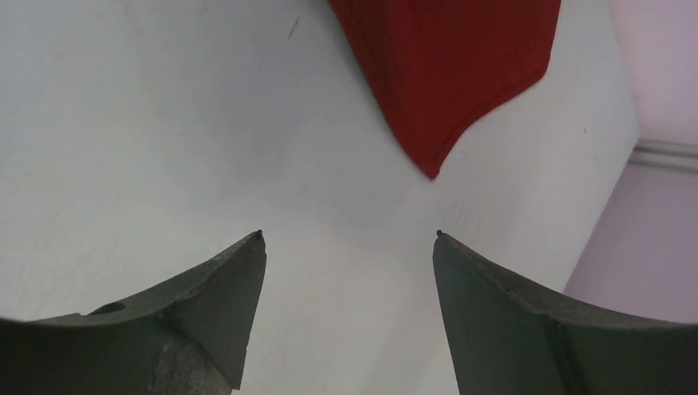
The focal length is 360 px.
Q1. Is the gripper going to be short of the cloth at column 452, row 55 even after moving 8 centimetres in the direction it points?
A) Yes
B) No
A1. A) Yes

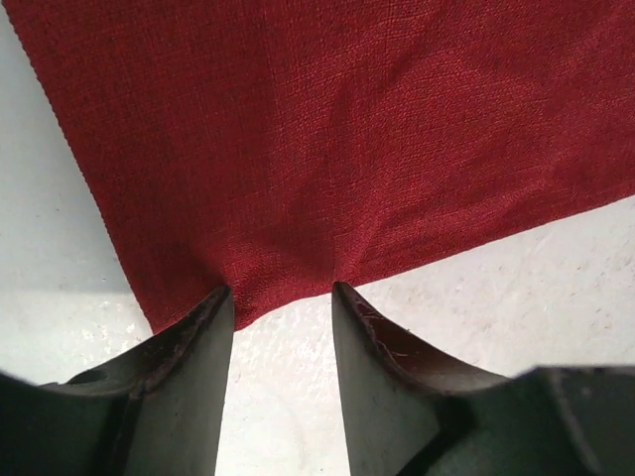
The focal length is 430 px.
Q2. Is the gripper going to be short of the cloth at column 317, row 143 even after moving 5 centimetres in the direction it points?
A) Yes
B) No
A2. B) No

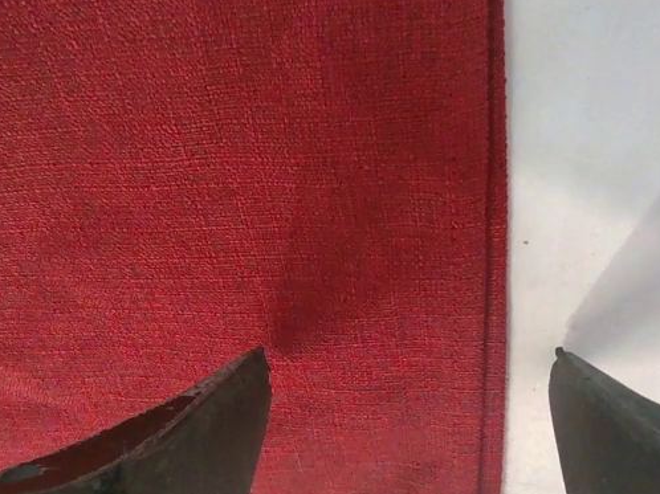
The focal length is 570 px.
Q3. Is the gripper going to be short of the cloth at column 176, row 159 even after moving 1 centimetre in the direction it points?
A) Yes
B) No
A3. A) Yes

